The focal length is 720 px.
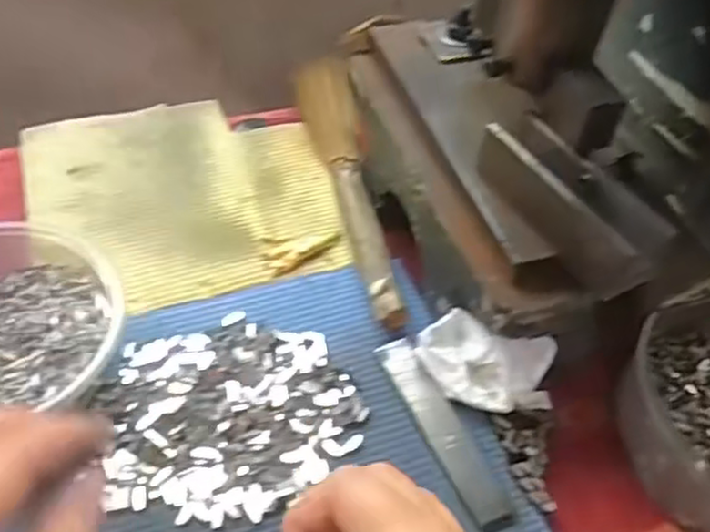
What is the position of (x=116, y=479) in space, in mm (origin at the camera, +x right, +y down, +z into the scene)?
(-102, 92, 307)

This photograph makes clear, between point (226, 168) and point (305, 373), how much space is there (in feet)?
0.539

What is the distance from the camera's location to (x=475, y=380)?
347 mm

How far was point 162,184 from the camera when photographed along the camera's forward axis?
1.426ft

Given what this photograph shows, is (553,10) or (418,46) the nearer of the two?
(553,10)

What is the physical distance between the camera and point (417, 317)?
0.383 m

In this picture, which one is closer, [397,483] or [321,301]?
[397,483]

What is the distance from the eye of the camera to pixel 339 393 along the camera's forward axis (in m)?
0.339

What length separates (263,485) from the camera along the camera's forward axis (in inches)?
12.17

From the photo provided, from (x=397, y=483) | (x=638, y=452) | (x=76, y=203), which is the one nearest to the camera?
(x=397, y=483)

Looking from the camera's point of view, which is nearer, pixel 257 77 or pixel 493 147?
pixel 493 147

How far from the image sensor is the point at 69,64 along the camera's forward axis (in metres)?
0.640

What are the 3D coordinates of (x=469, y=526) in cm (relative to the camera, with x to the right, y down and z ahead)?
(4.9, 11.1, 30.4)

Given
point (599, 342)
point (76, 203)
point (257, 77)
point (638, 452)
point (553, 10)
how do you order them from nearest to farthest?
point (553, 10) < point (638, 452) < point (599, 342) < point (76, 203) < point (257, 77)

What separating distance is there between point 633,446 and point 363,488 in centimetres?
15.7

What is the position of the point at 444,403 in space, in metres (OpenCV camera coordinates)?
(0.043, 0.066, 0.342)

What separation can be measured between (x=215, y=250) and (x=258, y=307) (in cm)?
4.7

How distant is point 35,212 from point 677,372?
0.365 meters

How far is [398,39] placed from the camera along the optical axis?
417 millimetres

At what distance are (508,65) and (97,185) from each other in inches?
9.96

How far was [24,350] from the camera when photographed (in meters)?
0.316

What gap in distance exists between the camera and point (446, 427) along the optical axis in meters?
0.336

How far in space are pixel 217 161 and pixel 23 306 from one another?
0.531 feet
